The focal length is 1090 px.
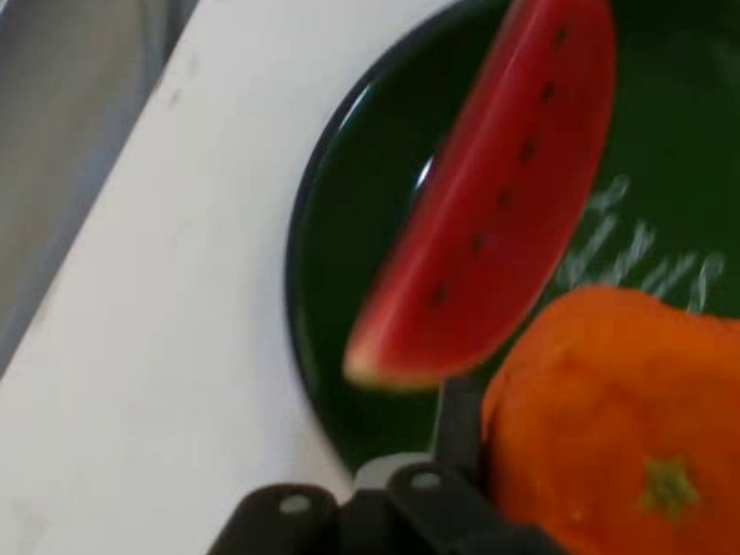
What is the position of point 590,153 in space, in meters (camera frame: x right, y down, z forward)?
(0.075, -0.042, 0.369)

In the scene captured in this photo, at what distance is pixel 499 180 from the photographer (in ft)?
1.109

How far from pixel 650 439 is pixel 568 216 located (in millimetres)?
228

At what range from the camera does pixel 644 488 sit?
15.2 cm

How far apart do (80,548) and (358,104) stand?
0.195 meters

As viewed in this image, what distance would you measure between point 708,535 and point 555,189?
222 mm

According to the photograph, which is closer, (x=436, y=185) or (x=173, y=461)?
(x=436, y=185)

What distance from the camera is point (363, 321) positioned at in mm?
336

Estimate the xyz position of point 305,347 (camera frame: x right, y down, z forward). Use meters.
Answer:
(-0.022, 0.024, 0.382)

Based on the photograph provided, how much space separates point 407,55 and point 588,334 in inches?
9.33

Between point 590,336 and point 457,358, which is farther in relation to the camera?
point 457,358

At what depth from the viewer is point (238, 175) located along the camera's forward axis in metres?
0.433

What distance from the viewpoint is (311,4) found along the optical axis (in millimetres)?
437

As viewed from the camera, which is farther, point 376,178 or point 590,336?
point 376,178

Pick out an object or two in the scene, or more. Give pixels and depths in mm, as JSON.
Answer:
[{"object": "orange mandarin", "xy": [652, 436], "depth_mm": 154}]

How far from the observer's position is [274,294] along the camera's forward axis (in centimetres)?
42.0

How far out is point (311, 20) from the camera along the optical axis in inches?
17.14

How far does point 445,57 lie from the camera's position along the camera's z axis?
387mm
